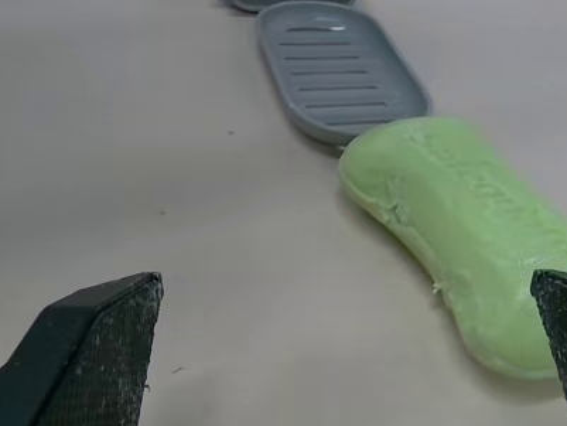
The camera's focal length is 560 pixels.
(1) Find which of the spot at pixel x=392, y=53 and the spot at pixel x=412, y=169 lies farther from the camera.
[a] the spot at pixel x=412, y=169
[b] the spot at pixel x=392, y=53
Solution: b
(2) Find which of the spot at pixel x=451, y=296 and the spot at pixel x=325, y=187 lies farther from the camera.
[a] the spot at pixel x=325, y=187
[b] the spot at pixel x=451, y=296
Solution: a
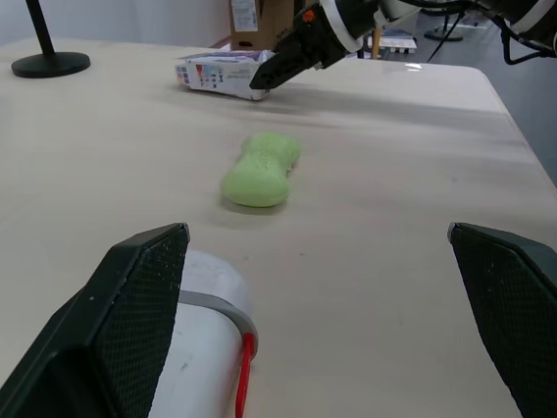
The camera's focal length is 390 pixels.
(3) Find which of the spot at pixel x=236, y=103 and the spot at pixel x=528, y=322 lies farther from the camera.
[a] the spot at pixel x=528, y=322
[b] the spot at pixel x=236, y=103
Solution: b
(4) Find which of the spot at pixel x=487, y=287 and the spot at pixel x=515, y=16 lies farther from the camera.
[a] the spot at pixel x=487, y=287
[b] the spot at pixel x=515, y=16
Solution: b
